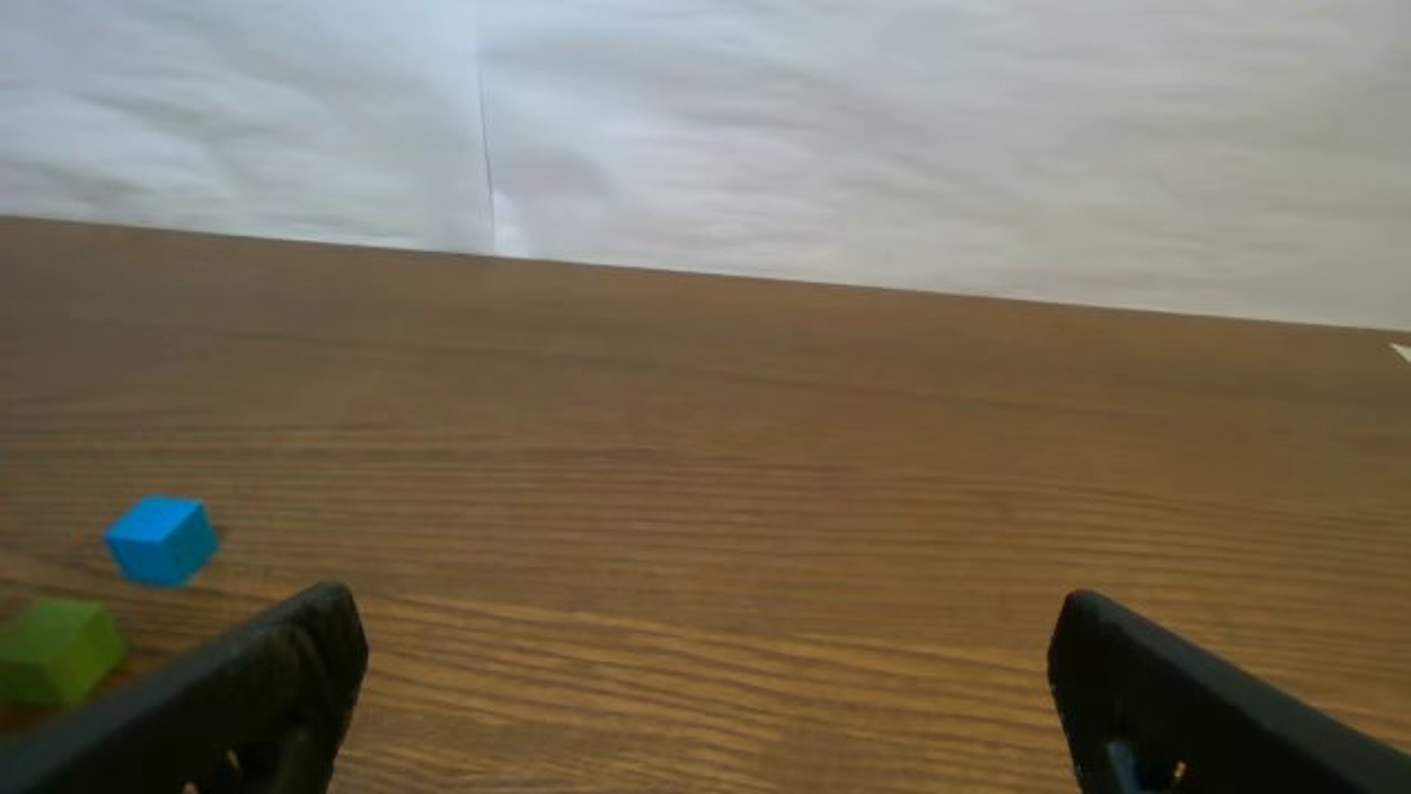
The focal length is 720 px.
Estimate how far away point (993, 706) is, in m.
0.282
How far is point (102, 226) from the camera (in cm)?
65.5
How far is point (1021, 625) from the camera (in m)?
0.318
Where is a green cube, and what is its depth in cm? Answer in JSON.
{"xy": [54, 647], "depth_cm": 25.4}
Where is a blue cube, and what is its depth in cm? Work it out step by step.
Location: (162, 537)
Edge pixels: (160, 497), (160, 585)
Size in the image = 585 − 497 = 88 px
Actual size ≈ 3.9 cm
Depth = focal length × actual size / size in the image = 720 × 3.9 / 88 = 31.9 cm
